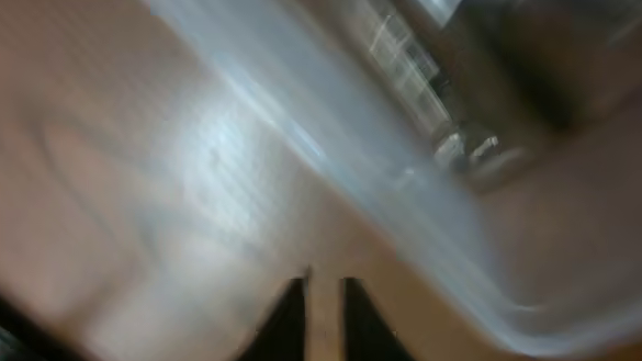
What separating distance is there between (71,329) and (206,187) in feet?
0.64

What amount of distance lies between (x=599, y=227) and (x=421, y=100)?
0.407 ft

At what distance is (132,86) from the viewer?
216 mm

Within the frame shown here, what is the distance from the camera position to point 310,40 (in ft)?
0.62

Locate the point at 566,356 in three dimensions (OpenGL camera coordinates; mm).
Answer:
(159, -113, -228)

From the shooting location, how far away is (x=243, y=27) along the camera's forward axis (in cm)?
19.3

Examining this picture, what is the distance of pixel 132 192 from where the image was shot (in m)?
0.24

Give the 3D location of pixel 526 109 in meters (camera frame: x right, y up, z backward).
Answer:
(0.107, 0.037, -0.183)

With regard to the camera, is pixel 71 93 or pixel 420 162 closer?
pixel 420 162

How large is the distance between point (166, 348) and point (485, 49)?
1.017ft

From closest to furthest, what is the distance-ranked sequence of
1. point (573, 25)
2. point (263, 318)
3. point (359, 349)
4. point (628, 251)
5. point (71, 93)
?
point (359, 349), point (573, 25), point (628, 251), point (71, 93), point (263, 318)

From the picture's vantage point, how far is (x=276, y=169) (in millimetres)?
218

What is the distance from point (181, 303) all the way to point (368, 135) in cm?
18.9

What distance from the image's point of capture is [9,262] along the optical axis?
0.28 m

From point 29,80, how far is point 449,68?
10.16 inches

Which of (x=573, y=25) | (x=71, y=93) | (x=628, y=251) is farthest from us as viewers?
(x=71, y=93)

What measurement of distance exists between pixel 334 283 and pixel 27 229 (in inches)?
9.29

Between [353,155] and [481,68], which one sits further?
[353,155]

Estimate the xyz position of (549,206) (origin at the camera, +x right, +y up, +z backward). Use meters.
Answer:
(0.128, -0.015, -0.198)

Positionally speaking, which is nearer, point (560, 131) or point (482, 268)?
point (560, 131)

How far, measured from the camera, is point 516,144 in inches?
7.45

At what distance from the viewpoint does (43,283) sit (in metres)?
0.29

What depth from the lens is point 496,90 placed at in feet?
0.60
